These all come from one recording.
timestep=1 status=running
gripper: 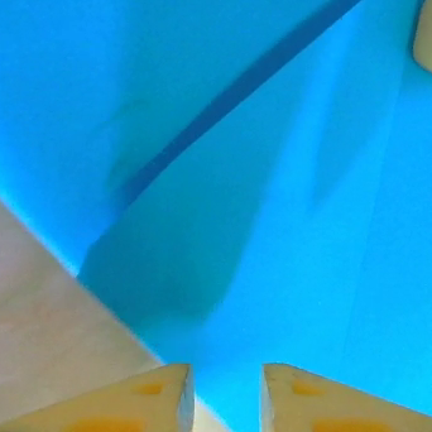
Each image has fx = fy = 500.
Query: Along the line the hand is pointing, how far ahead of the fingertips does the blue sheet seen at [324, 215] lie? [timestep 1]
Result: About 22 mm.
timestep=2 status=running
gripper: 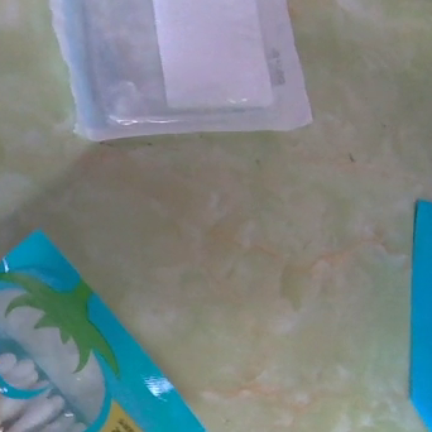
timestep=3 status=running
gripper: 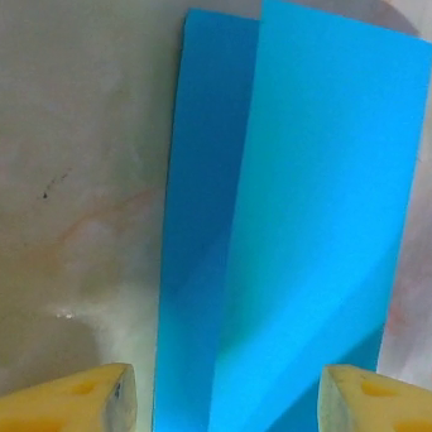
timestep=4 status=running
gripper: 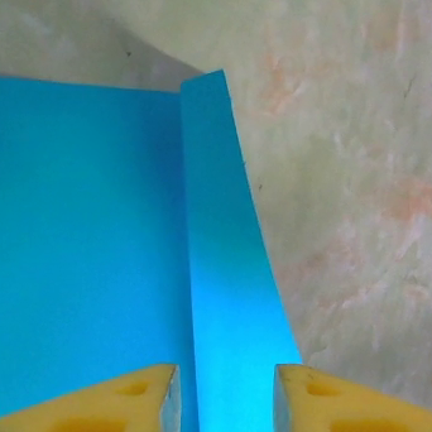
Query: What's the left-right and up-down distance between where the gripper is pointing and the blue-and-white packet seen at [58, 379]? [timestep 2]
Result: 53 mm left, 53 mm down.
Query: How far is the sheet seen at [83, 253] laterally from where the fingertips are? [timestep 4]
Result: 46 mm left.
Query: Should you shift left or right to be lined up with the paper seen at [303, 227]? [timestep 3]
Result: Right.
